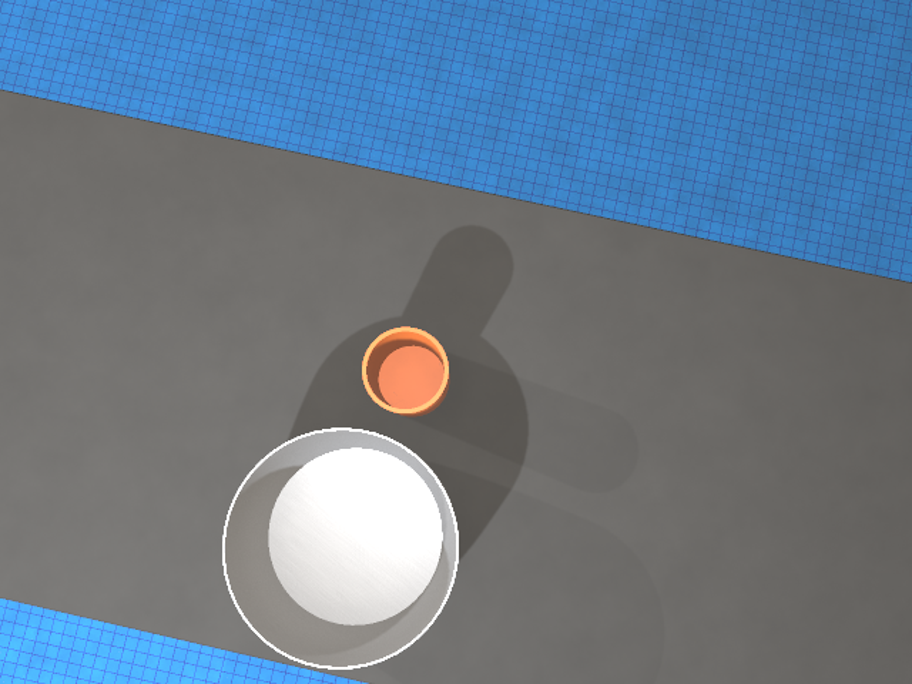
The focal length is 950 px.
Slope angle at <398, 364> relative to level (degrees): 0
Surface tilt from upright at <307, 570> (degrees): 90
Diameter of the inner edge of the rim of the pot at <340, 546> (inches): 8.8
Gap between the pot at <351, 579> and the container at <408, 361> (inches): 1.0
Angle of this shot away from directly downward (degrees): 7
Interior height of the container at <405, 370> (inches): 4.7
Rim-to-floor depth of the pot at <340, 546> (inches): 4.8
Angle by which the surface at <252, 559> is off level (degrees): 79
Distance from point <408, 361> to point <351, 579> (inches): 9.7
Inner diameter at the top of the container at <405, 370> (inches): 3.1
